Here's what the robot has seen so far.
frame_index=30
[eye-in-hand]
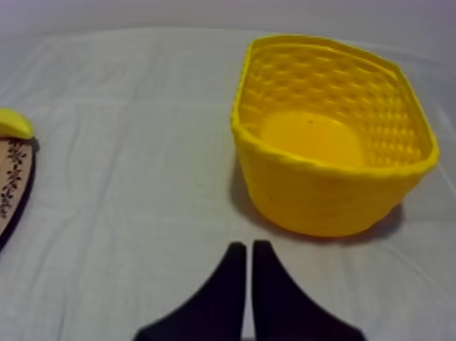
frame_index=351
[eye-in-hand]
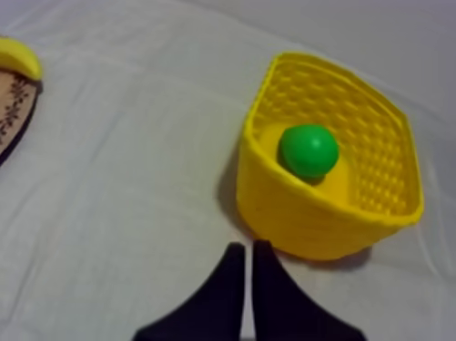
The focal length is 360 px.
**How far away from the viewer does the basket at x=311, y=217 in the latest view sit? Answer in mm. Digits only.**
263

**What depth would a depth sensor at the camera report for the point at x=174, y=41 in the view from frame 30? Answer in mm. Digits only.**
557

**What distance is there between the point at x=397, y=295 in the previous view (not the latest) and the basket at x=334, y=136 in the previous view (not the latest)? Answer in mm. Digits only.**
210

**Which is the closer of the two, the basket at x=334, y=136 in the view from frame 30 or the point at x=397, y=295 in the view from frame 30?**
point at x=397, y=295 in the view from frame 30

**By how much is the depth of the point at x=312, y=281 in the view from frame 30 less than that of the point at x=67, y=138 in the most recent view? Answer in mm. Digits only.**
51

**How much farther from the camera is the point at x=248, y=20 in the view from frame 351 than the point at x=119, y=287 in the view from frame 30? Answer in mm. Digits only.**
315

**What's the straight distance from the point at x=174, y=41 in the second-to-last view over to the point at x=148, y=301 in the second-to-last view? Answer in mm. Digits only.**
436

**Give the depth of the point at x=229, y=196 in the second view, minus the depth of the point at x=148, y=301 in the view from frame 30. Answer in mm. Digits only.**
90

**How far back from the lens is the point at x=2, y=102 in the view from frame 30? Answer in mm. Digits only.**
431

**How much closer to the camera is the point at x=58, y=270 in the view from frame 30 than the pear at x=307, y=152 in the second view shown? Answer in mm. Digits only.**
89

